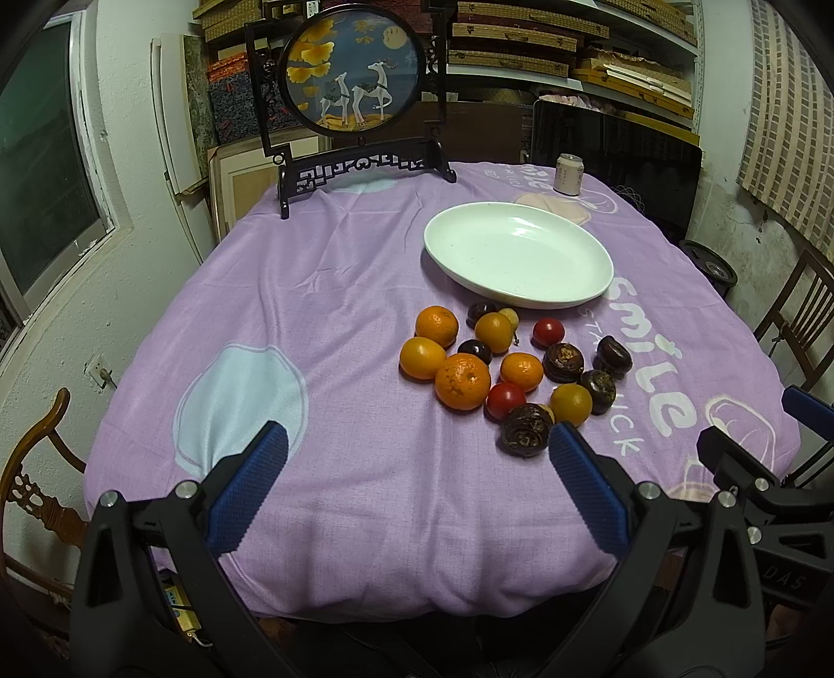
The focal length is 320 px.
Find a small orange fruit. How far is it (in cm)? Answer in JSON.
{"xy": [462, 379], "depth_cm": 23.9}
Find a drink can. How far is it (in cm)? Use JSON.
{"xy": [568, 166], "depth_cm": 58.0}
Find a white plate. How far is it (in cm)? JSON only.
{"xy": [516, 255], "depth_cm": 41.6}
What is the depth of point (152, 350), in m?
0.304
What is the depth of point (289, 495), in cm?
19.7
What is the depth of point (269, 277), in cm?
40.1
